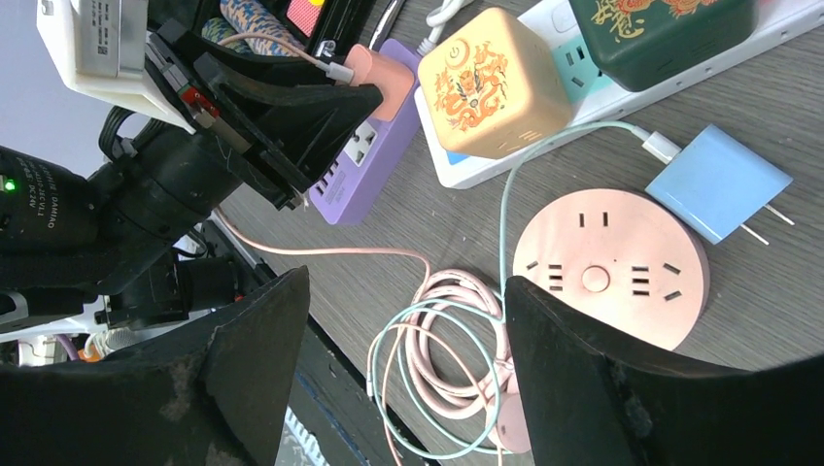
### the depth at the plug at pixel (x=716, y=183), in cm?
19.6 cm

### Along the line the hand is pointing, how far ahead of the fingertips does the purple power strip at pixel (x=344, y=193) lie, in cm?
17.3 cm

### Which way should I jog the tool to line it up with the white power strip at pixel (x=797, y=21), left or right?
Right

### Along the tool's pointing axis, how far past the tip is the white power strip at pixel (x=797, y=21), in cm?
10.5 cm

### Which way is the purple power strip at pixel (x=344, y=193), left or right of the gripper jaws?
Left

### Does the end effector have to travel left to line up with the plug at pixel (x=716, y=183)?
No

